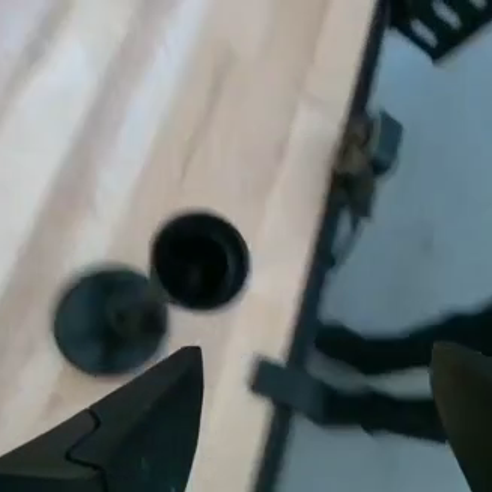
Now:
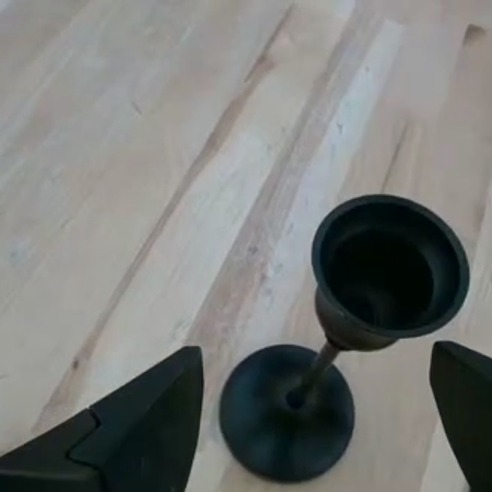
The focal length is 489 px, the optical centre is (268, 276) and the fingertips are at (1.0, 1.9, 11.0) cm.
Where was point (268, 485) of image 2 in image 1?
[94, 379]
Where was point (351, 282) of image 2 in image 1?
[175, 258]
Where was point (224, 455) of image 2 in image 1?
[59, 359]
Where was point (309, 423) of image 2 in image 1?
[131, 337]
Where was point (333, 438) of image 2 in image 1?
[149, 342]
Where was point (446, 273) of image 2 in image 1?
[236, 266]
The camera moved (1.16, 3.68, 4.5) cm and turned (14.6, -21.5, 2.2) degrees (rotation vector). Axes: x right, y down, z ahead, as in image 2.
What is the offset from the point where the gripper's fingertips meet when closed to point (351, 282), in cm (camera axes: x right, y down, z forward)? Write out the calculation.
Match in image 1: (175, 258)
Lens distortion: small
Without the rotation = (175, 258) rotated by (-14.6, 21.5, -2.2) degrees = (364, 386)
Shift in y = 386 − 282 = 104 px
Pixels from centre = 386 − 276 = 110 px
Depth = (focal length × move down − pixels from centre × move ahead) ÷ shift = (489 × 3.68 − 110 × 4.5) ÷ 104 = (1799.52 − 495) ÷ 104 = 1304.52 ÷ 104 = 12.5 cm
Right of the camera = (x − centre x) × depth ÷ focal length = (351 − 268) × 12.5 ÷ 489 = 2.1 cm
Down from the camera = (y − centre y) × depth ÷ focal length = (282 − 276) × 12.5 ÷ 489 = 0.2 cm
From the fingertips = (right, down, depth) − fingertips = (2.1, 0.2, 12.5) − (1.0, 1.9, 11.0) = (1.1, -1.7, 1.5) cm
Is that point where the fingertips would close? no
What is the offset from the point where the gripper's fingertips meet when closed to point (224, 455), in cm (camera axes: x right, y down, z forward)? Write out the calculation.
Match in image 1: (59, 359)
Lens distortion: small
Without the rotation = (59, 359) rotated by (-14.6, 21.5, -2.2) degrees = (253, 489)
Shift in y = 489 − 455 = 34 px
Pixels from centre = 489 − 276 = 213 px
Depth = (focal length × move down − pixels from centre × move ahead) ÷ shift = (489 × 3.68 − 213 × 4.5) ÷ 34 = (1799.52 − 958.5) ÷ 34 = 841.02 ÷ 34 = 24.7 cm
Right of the camera = (x − centre x) × depth ÷ focal length = (224 − 268) × 24.7 ÷ 489 = -2.2 cm
Down from the camera = (y − centre y) × depth ÷ focal length = (455 − 276) × 24.7 ÷ 489 = 9.0 cm
From the fingertips = (right, down, depth) − fingertips = (-2.2, 9.0, 24.7) − (1.0, 1.9, 11.0) = (-3.2, 7.1, 13.7) cm
Is that point where the fingertips would close? no
